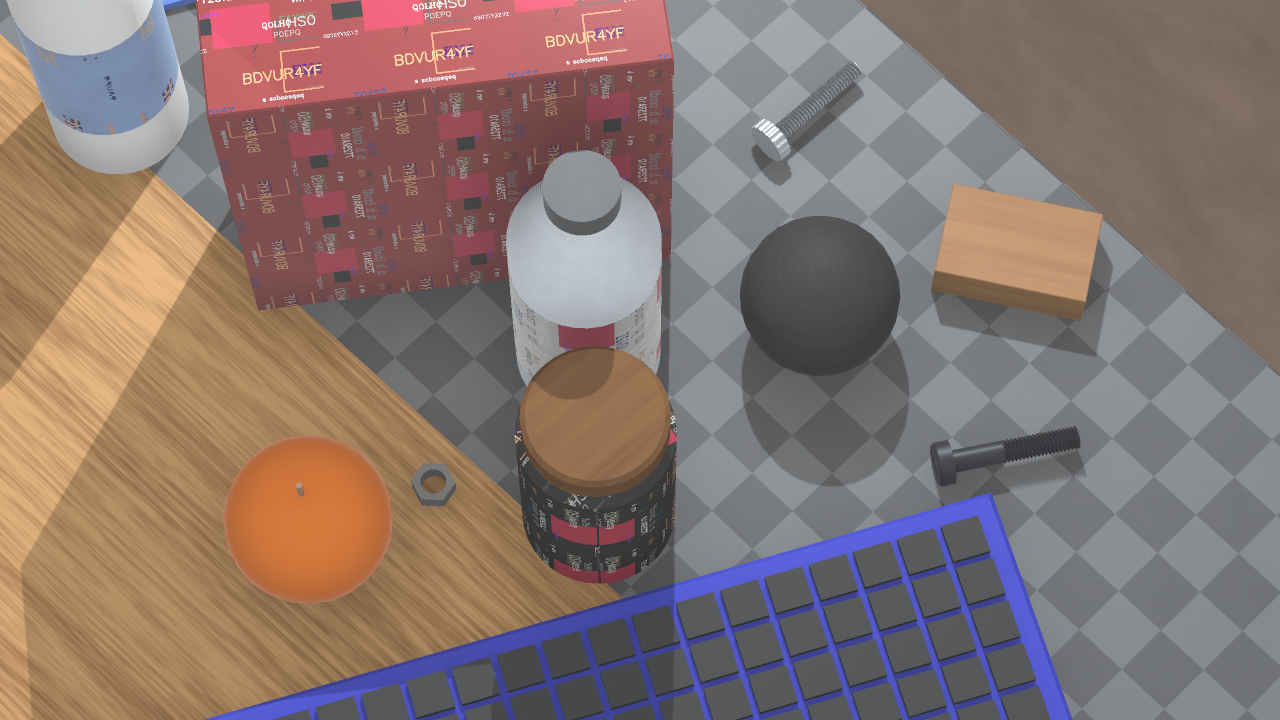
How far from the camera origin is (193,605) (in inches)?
57.95

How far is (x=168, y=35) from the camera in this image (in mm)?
1487

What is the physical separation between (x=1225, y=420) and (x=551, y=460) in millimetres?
311

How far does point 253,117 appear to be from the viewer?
1.347 meters

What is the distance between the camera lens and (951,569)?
146.3 cm

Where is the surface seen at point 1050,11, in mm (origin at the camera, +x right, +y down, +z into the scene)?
(221, -188, 1922)

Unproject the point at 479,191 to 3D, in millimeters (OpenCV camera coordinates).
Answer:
(-65, -68, 1437)

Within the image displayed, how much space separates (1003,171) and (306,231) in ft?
1.014

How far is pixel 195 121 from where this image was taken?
1.554 meters

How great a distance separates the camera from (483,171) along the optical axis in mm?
1420

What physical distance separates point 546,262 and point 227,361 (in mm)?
193

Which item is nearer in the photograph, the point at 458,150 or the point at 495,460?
the point at 458,150

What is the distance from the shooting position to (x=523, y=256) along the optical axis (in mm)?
1392

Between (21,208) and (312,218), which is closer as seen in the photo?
(312,218)

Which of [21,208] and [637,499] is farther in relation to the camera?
[21,208]

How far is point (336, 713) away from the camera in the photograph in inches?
56.62

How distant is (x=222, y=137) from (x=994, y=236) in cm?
34.5
